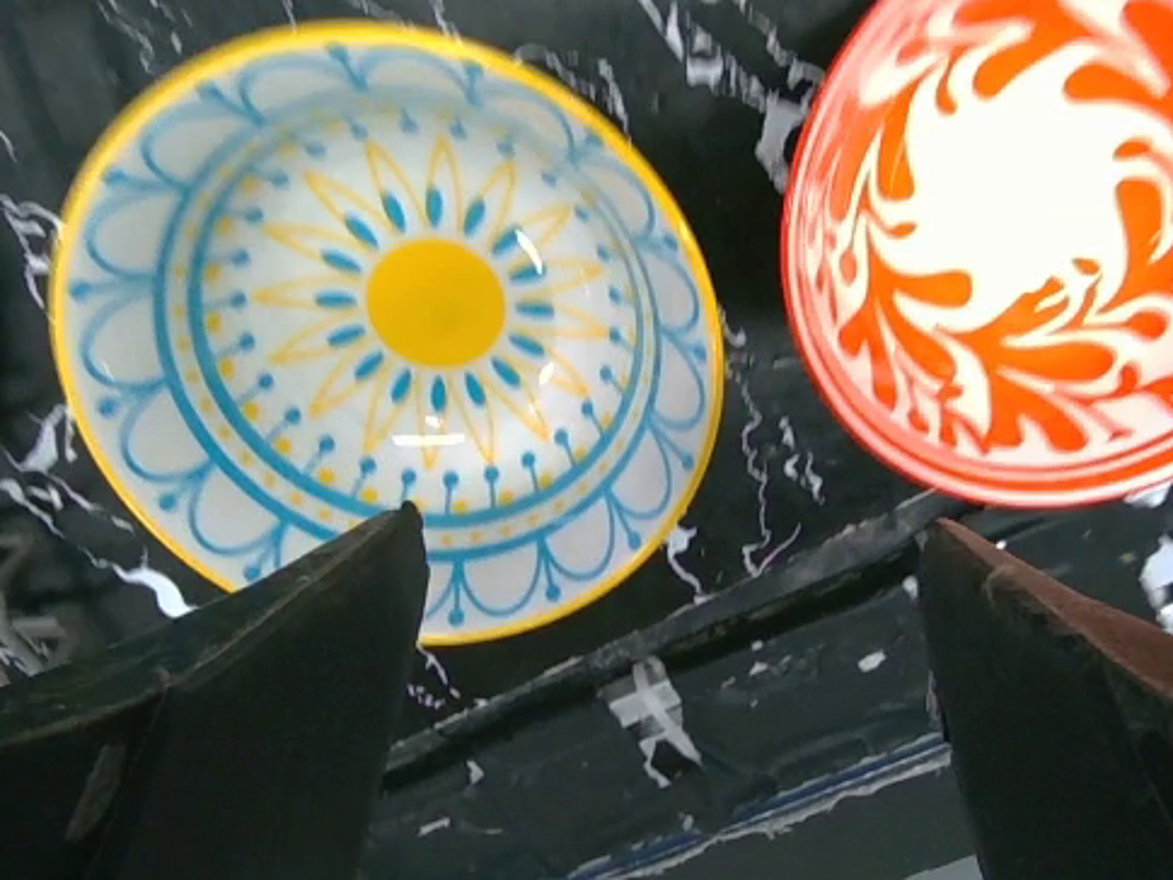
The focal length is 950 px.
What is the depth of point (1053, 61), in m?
0.19
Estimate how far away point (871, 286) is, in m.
0.20
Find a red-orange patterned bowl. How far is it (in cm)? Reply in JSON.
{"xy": [1113, 151], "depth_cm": 20.2}
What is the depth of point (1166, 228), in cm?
20.4
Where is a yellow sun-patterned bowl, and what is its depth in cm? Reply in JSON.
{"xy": [366, 276], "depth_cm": 21.0}
